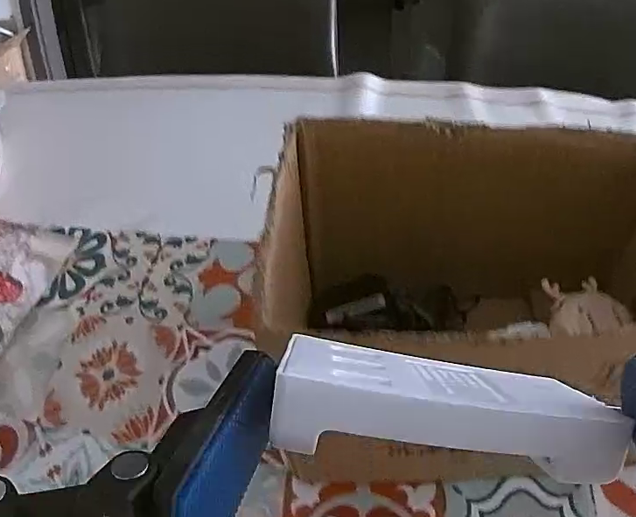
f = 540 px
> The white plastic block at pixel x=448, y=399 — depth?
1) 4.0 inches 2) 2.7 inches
1)
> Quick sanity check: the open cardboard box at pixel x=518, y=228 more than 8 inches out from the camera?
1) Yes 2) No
1)
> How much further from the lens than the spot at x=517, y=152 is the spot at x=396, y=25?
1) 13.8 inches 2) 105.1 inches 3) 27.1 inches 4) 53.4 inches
4)
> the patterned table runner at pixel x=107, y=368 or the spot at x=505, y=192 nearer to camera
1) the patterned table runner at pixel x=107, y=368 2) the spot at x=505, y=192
2)
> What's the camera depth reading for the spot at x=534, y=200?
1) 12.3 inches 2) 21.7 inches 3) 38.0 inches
1)
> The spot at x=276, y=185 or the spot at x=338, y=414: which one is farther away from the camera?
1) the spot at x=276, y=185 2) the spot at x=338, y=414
1)
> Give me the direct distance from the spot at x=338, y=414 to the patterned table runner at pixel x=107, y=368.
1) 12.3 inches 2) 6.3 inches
1)
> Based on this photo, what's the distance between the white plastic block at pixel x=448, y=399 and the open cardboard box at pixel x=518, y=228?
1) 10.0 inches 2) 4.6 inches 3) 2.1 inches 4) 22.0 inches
1)
